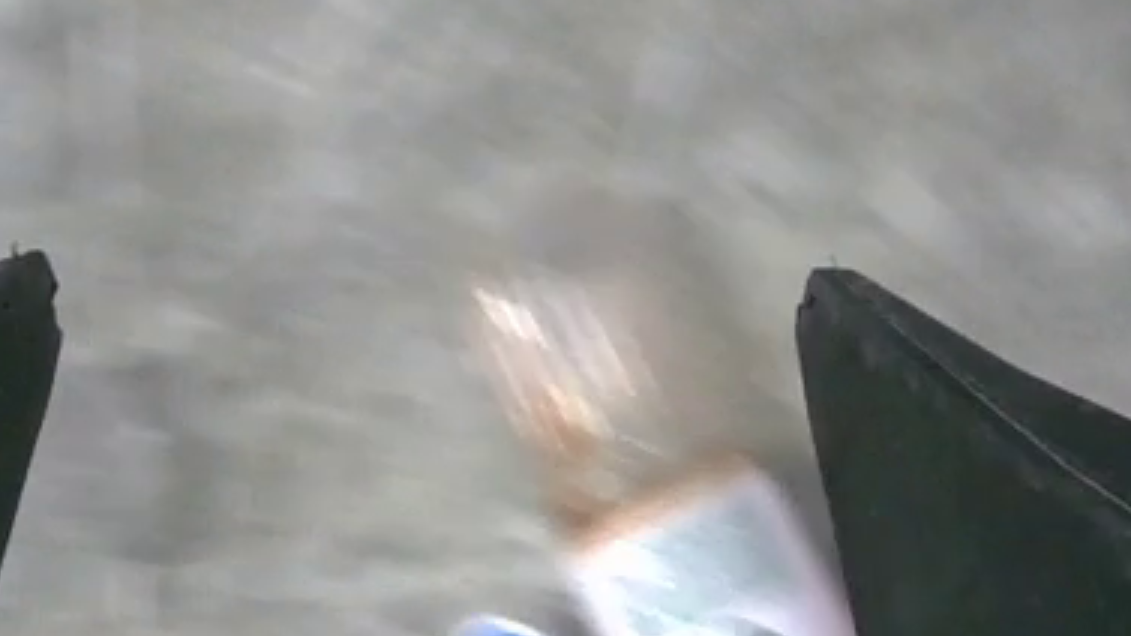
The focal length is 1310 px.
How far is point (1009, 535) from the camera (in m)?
0.089
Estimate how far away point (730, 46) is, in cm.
35.7
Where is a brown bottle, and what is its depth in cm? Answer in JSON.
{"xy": [610, 343], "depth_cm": 35.8}
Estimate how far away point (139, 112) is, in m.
0.440
